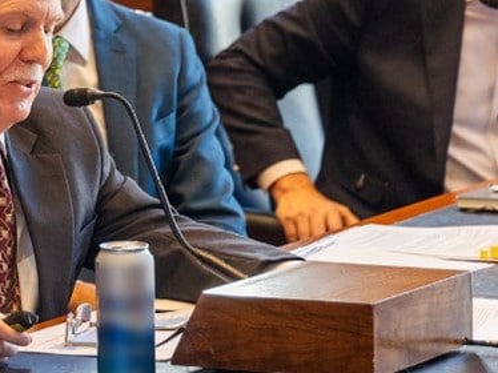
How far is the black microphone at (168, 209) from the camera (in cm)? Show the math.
Opposite edges: (83, 87), (239, 279)
Physical size across the view ≈ 31.1 cm
Size in the image = √((239 - 83)² + (279 - 87)²) = 247 px
Focal length ≈ 3690 px
Depth = focal length × physical size / size in the image = 3690 × 31.1 / 247 = 464.6 cm
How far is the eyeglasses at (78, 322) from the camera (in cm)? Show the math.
Opposite edges: (81, 303), (80, 346)
Physical size across the view ≈ 4.9 cm
Size in the image = √((81 - 80)² + (346 - 303)²) = 43 px
Depth = focal length × physical size / size in the image = 3690 × 4.9 / 43 = 420.5 cm
